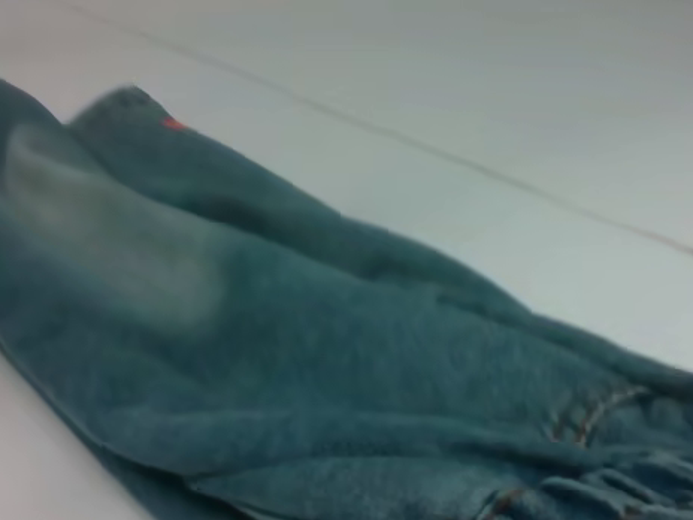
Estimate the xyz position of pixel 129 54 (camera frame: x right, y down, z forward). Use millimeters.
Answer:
(-174, -165, 745)

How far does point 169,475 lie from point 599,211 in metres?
0.296

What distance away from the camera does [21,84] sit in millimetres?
670

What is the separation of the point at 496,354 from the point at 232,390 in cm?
9.5

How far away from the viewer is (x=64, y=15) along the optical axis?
2.788 ft

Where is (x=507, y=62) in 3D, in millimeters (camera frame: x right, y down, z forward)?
(133, -165, 750)

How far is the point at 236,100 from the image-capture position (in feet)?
2.137

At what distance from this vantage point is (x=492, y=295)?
1.235ft

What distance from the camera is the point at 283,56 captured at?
0.755m

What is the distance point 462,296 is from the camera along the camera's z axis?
1.199 feet

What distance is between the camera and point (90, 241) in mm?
396

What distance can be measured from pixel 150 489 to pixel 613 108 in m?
0.477

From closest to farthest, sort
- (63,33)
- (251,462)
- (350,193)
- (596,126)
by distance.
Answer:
(251,462), (350,193), (596,126), (63,33)

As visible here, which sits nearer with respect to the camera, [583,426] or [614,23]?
[583,426]

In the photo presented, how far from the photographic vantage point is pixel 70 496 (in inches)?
11.53

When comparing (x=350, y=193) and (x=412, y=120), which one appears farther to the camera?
(x=412, y=120)

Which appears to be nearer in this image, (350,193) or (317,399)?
(317,399)

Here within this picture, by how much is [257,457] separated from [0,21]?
0.663 meters

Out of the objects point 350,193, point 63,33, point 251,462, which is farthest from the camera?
point 63,33

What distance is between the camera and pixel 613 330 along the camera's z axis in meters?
0.384

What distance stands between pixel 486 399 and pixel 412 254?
0.348 feet

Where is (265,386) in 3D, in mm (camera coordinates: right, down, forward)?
(-29, 45, 324)

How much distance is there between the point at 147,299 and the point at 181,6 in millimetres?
593
